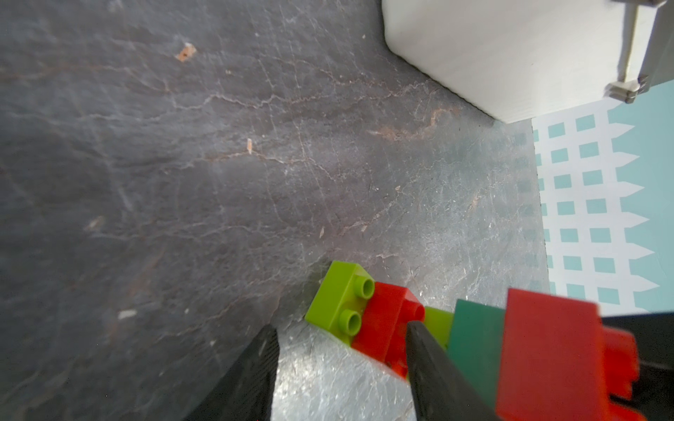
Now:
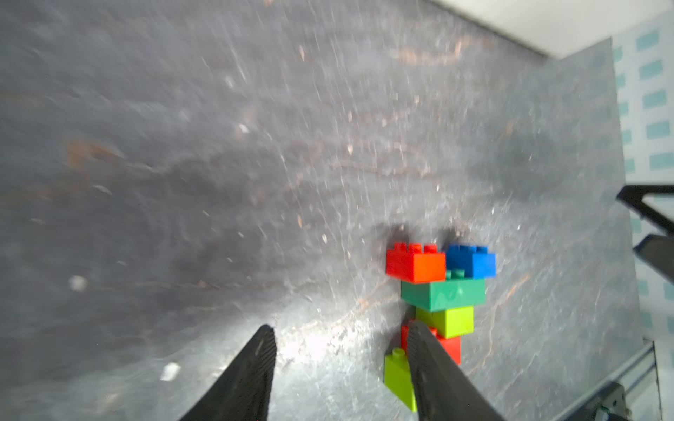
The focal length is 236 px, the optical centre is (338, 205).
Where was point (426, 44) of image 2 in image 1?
[405, 114]
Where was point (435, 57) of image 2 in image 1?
[414, 128]
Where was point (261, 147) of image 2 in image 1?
[165, 333]
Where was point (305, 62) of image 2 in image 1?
[253, 155]
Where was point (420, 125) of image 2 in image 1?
[401, 217]
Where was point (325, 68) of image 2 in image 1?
[285, 161]
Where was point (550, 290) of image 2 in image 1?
hidden
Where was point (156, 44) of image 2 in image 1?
out of view
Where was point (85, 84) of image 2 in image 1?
out of view
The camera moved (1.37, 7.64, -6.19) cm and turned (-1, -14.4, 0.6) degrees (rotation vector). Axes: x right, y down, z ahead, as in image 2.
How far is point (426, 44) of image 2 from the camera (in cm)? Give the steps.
In image 1: (405, 114)
Lens distortion: small, but non-square pixels can throw off triangulation
Estimated depth ≈ 23.7 cm
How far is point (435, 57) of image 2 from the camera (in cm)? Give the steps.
In image 1: (414, 128)
Lens distortion: small, but non-square pixels can throw off triangulation
Estimated depth ≈ 24.2 cm
